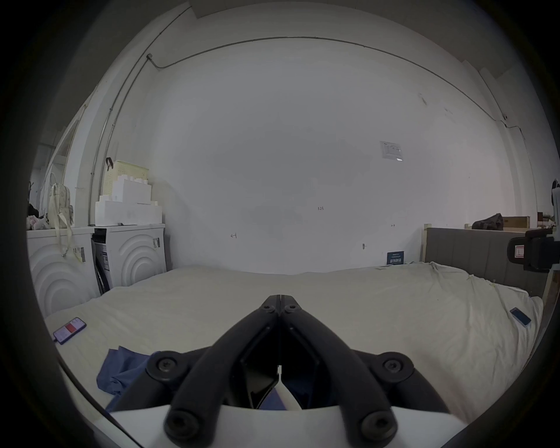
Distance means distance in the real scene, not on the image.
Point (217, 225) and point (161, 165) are 34.3 inches apart.
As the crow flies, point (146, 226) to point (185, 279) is 19.6 inches.
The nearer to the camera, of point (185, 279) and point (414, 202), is point (185, 279).
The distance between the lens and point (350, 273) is 40.4 inches.
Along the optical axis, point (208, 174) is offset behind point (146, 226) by 11.7 inches.
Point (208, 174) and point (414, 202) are 68.7 inches apart.
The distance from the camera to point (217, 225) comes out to 47.9 inches.
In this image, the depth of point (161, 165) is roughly 49.4 inches.
